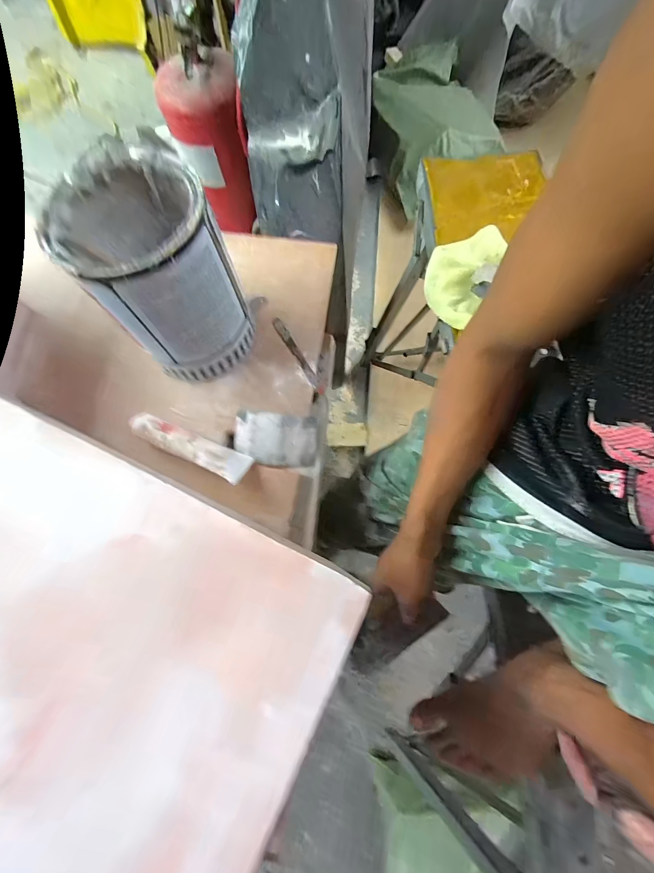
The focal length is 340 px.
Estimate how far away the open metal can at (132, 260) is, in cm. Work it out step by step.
Endpoints: (70, 169), (252, 346)
Real size ≈ 32.2 cm
Apparent size = sqrt((252 - 70)^2 + (346 - 169)^2) = 254 px
Depth = focal length * real size / apparent size = 340 * 32.2 / 254 = 43.1 cm
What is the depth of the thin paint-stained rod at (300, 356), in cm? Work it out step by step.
Endpoints: (273, 318), (322, 394)
Real size ≈ 13.6 cm
Apparent size = sqrt((322 - 273)^2 + (394 - 318)^2) = 90 px
Depth = focal length * real size / apparent size = 340 * 13.6 / 90 = 51.4 cm
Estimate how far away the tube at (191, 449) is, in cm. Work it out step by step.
Endpoints: (132, 418), (246, 474)
Real size ≈ 16.9 cm
Apparent size = sqrt((246 - 132)^2 + (474 - 418)^2) = 127 px
Depth = focal length * real size / apparent size = 340 * 16.9 / 127 = 45.2 cm
